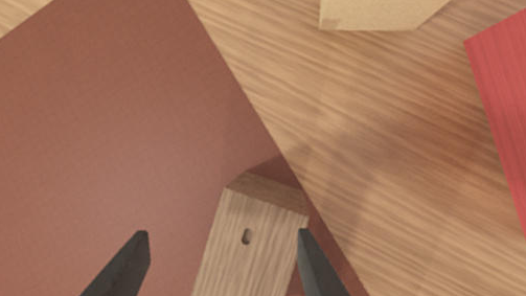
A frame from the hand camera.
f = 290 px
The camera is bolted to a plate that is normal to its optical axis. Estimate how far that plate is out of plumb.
Around 85 degrees
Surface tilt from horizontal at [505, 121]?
Around 90 degrees
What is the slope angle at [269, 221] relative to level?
Around 0 degrees
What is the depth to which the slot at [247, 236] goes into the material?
Around 4 mm
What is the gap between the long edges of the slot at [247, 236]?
Around 5 mm
